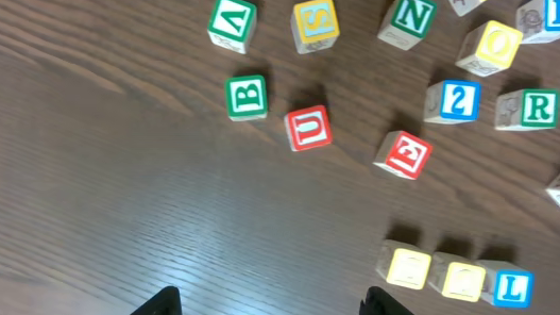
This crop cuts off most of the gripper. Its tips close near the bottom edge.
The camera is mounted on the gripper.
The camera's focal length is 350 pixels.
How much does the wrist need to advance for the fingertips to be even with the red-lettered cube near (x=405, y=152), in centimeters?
Close to 18.4 centimeters.

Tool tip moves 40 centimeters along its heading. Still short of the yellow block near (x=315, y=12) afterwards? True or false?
False.

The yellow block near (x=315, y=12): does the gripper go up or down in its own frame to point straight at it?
In gripper coordinates, pointing straight at the yellow block near (x=315, y=12) requires the gripper to move up.

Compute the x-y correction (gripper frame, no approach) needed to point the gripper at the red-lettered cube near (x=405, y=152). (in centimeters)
It's 10.7 centimeters to the right and 2.5 centimeters down in the gripper's frame.

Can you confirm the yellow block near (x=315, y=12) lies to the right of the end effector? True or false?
True.

